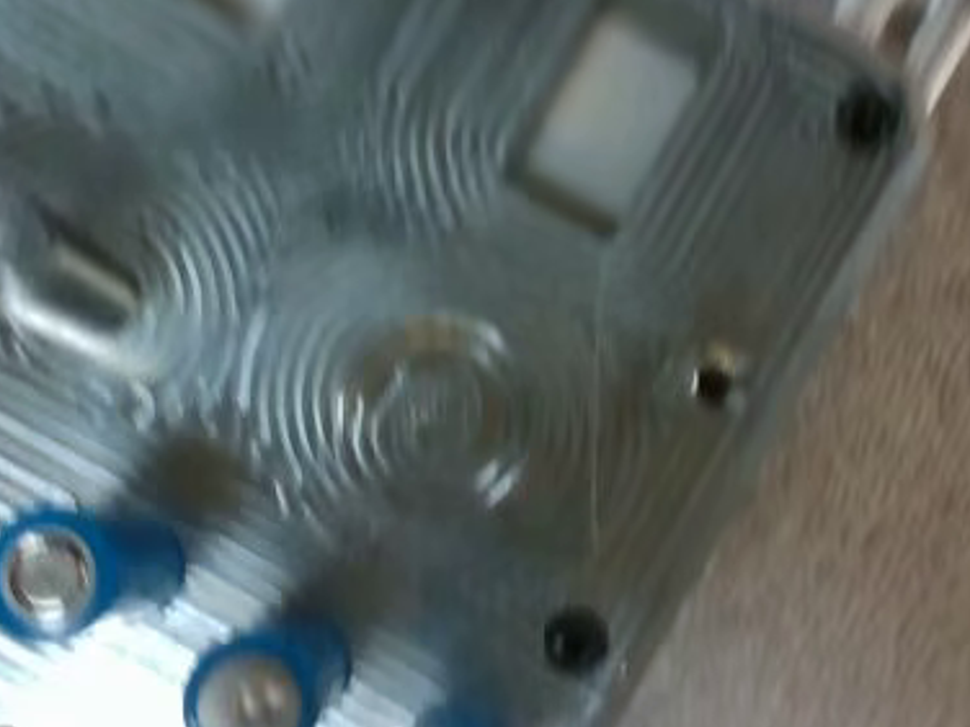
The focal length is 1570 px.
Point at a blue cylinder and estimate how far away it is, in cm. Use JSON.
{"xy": [259, 692], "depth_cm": 20.7}
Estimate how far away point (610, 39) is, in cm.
25.6
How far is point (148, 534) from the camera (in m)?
0.24
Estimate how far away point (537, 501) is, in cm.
25.2
